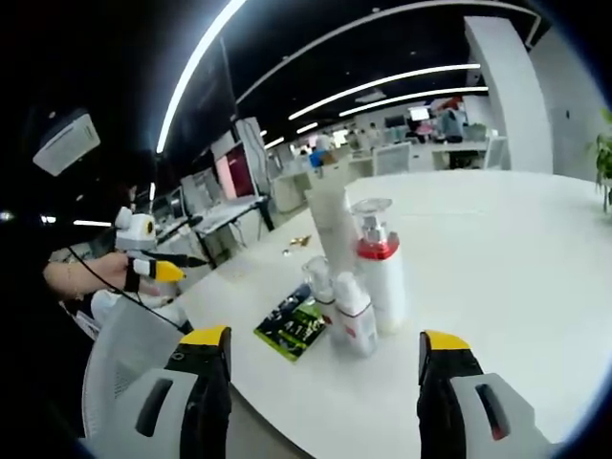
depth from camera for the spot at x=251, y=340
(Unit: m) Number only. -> 0.3
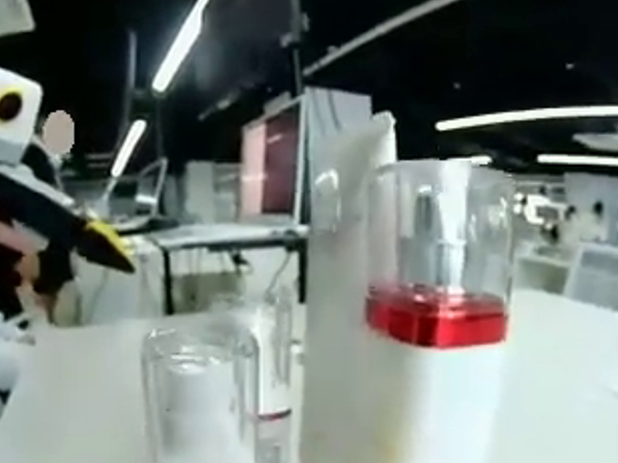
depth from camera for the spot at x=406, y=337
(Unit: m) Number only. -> 0.1
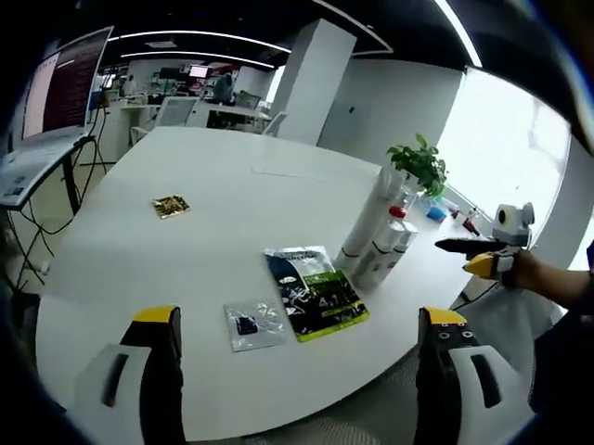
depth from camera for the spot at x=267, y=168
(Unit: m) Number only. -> 0.6
